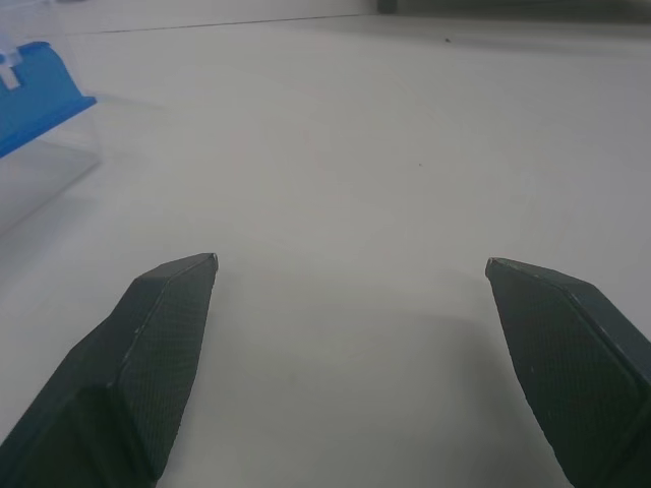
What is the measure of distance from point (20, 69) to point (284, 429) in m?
0.141

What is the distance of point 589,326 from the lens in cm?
6.4

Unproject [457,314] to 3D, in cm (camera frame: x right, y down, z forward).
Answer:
(3.4, 1.8, 10.5)

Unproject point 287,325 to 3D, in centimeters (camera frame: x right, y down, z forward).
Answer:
(-1.0, 2.1, 10.4)

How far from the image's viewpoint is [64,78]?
0.460 ft

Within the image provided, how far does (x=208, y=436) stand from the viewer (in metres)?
0.084

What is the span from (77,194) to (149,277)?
0.326ft

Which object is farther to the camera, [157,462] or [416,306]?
[416,306]

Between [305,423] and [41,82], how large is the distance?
141 millimetres

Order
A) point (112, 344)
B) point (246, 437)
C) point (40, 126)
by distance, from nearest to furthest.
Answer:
point (112, 344)
point (246, 437)
point (40, 126)

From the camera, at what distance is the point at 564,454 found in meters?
0.068

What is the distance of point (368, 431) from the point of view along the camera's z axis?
0.086 metres

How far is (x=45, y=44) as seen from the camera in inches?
5.42

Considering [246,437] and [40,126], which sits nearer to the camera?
[246,437]

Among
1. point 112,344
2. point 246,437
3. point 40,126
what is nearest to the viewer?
point 112,344

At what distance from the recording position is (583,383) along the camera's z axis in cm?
6.5

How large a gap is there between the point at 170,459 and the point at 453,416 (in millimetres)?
60

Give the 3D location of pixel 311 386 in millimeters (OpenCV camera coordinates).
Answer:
(-3, 33, 93)

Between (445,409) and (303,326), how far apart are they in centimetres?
3.9

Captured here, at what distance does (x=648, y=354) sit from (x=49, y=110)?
6.90 inches

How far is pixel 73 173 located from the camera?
15.9 cm

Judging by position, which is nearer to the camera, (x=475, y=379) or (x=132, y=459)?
(x=132, y=459)

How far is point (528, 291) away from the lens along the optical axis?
0.081 m
